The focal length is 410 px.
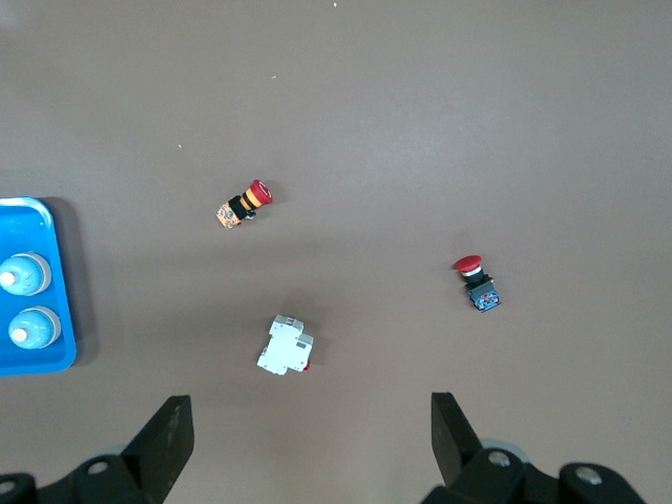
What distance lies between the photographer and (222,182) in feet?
1.942

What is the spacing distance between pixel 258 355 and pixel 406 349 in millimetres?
230

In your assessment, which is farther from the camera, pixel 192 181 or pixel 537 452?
pixel 537 452

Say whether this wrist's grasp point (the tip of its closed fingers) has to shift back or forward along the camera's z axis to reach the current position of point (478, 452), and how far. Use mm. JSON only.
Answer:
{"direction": "back", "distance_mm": 52}

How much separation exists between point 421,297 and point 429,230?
0.102 metres

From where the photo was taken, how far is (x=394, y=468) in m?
0.658

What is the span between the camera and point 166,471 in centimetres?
12.6

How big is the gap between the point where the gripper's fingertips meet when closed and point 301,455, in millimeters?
564

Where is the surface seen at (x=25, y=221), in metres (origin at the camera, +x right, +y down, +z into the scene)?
(-0.468, -0.049, 0.602)

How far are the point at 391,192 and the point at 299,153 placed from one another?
0.469ft

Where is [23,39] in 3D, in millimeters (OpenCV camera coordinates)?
(-442, -301, 566)

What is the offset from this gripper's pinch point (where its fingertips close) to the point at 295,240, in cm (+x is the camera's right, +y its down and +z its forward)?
(-5.3, -7.9, 44.0)

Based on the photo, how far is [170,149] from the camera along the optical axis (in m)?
0.586

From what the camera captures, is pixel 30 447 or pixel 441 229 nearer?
pixel 441 229

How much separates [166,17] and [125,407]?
0.594 meters

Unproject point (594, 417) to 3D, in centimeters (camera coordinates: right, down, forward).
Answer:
(40.6, 25.9, 63.7)

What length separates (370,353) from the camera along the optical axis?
62.8cm

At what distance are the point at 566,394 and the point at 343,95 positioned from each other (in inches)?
22.39

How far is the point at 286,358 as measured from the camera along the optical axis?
0.595 meters

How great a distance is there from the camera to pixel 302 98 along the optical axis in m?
0.571

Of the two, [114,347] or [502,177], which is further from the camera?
[114,347]

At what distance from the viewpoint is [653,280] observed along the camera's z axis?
0.601 m

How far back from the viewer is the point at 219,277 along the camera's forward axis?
2.016 ft

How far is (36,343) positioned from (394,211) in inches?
22.22

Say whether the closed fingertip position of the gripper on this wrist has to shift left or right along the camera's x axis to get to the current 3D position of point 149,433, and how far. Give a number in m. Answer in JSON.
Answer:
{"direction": "left", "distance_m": 0.046}
